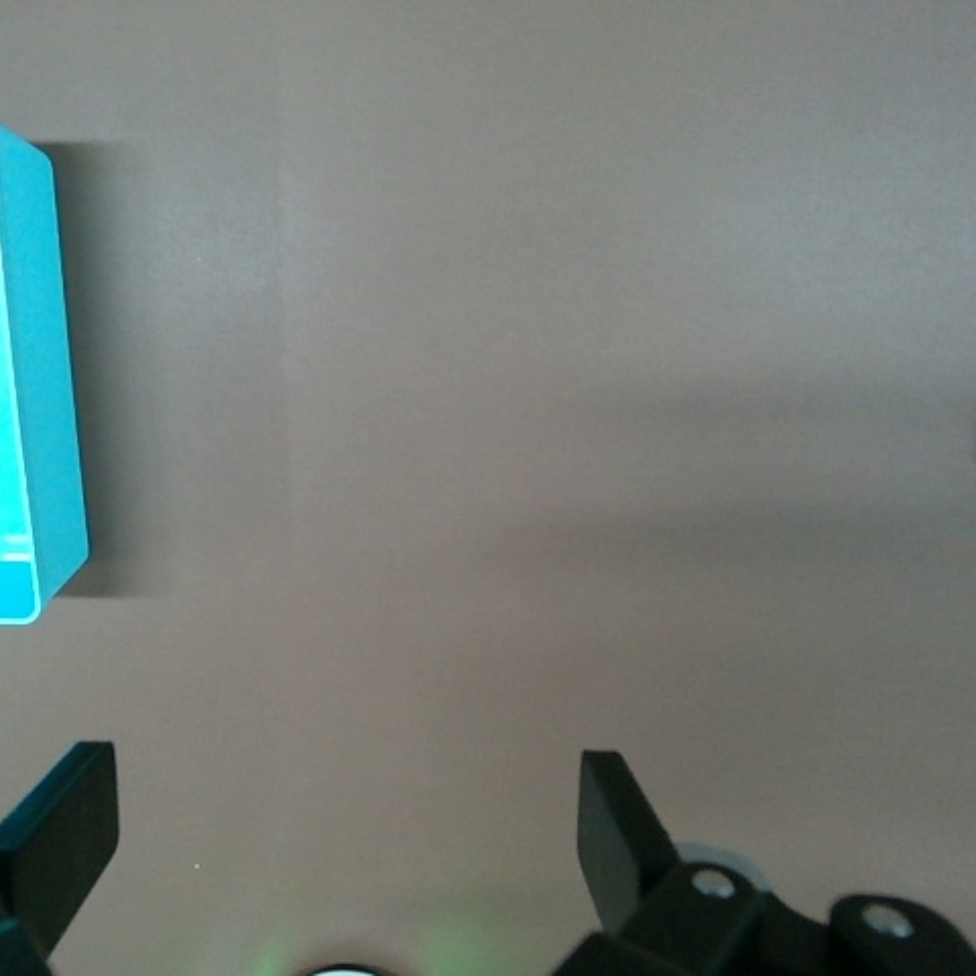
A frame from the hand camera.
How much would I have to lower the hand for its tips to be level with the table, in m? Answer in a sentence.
To bring its tips level with the table, the hand must descend 0.430 meters.
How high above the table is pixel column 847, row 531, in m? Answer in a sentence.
Measured up from the table, pixel column 847, row 531 is at 0.000 meters.
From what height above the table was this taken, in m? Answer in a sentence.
The camera is 0.575 meters above the table.
